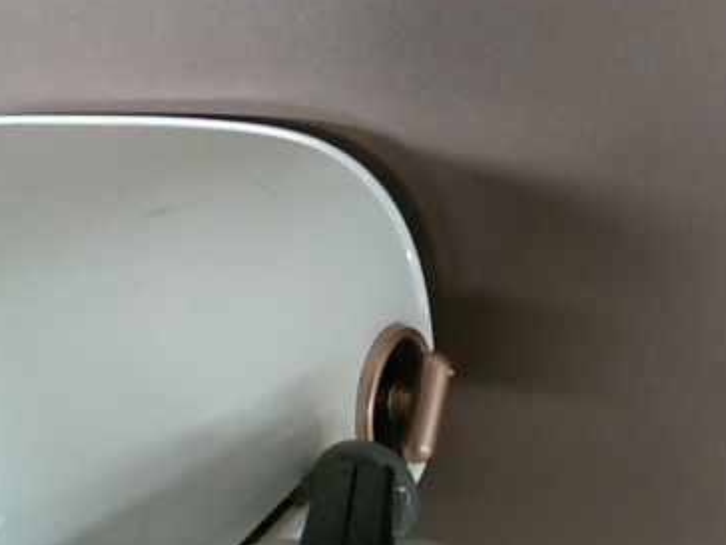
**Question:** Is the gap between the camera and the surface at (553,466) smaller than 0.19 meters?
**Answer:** no

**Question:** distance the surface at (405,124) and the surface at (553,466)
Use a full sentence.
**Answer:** Measured in 3D, the distance from the surface at (405,124) to the surface at (553,466) is 11.6 centimeters.

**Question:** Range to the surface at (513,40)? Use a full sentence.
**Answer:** Relative to the camera, the surface at (513,40) sits at a depth of 20.2 centimeters.

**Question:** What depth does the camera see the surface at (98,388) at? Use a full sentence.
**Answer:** The surface at (98,388) has a depth from the camera of 13.4 centimeters.

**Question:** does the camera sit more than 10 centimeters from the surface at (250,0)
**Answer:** yes

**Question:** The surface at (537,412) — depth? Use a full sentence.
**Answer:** The camera is separated from the surface at (537,412) by 23.7 centimeters.

